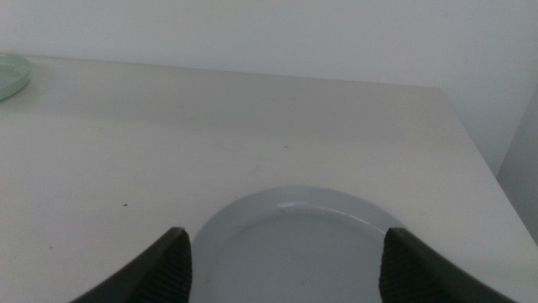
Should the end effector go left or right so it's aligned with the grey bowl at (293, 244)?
right
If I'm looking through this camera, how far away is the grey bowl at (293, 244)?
30.8 cm
